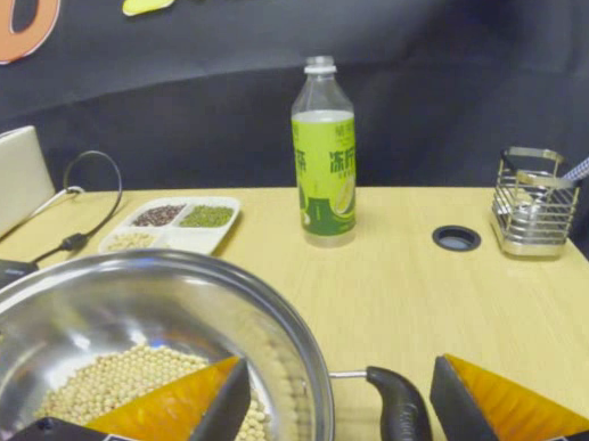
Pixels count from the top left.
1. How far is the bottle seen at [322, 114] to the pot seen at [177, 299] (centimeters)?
22.5 centimeters
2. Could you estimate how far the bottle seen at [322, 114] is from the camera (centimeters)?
33.2 centimeters
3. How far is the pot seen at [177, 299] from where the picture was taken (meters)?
0.245 meters
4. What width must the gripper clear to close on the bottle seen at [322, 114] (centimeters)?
5.8 centimeters
